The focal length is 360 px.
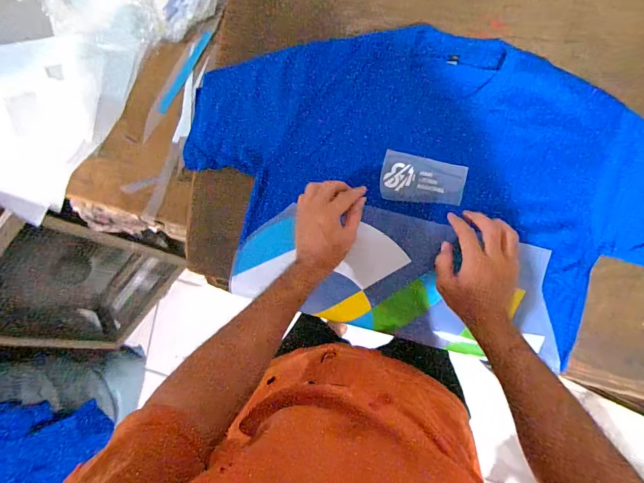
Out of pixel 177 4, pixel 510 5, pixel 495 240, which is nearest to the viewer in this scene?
pixel 495 240

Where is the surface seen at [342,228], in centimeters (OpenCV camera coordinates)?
(2.6, -1.7, 49.5)

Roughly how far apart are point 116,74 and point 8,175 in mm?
374

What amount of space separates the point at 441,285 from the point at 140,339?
1.317 m

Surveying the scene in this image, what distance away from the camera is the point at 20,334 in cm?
117.6

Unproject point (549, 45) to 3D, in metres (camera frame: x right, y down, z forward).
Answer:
(0.322, -0.279, 0.537)

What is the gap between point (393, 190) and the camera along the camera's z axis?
560 mm

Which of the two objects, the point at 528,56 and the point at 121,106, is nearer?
the point at 528,56

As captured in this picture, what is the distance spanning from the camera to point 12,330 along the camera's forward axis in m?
1.136

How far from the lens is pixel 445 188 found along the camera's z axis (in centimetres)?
55.0

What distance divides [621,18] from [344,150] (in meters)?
0.415

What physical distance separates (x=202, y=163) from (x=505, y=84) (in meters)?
0.466

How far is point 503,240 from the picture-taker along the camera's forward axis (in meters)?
0.484

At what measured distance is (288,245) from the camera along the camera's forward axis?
1.930ft

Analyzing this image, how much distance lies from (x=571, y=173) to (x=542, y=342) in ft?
0.801

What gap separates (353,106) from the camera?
57.1cm

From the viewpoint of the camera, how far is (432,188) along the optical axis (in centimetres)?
55.4

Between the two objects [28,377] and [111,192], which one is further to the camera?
[28,377]

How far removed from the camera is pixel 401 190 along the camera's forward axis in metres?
0.559

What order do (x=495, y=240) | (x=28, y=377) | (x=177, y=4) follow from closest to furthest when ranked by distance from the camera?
(x=495, y=240) → (x=177, y=4) → (x=28, y=377)

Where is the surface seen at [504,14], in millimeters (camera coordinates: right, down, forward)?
(259, -326, 536)

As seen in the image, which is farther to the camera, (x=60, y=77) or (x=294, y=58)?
(x=60, y=77)

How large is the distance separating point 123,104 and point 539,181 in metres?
0.684
